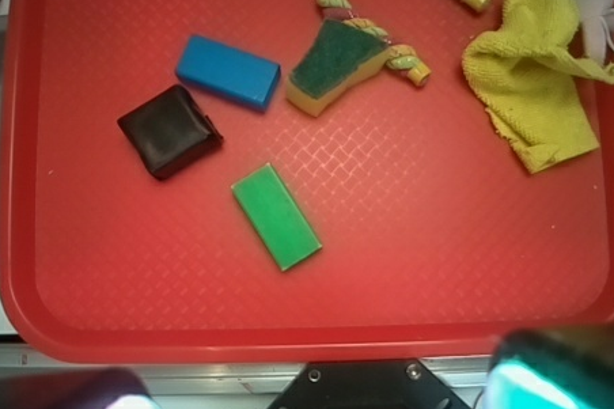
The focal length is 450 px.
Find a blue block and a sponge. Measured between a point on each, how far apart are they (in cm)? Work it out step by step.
Blue block: pixel (228, 72), depth ~ 27.6 cm
Sponge: pixel (334, 64), depth ~ 26.2 cm
Difference in the image plane ~ 6.6 cm
Depth difference = 27.6 - 26.2 = 1.4 cm
Straight-line distance = sqrt(difference in the image plane**2 + depth difference**2) = sqrt(6.6**2 + 1.4**2) = 6.7 cm
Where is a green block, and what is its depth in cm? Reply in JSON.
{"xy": [275, 218], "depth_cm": 26.8}
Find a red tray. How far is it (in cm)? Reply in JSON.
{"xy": [40, 300], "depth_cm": 27.6}
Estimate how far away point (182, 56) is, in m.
0.28
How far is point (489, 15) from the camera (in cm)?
29.8
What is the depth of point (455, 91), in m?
0.29
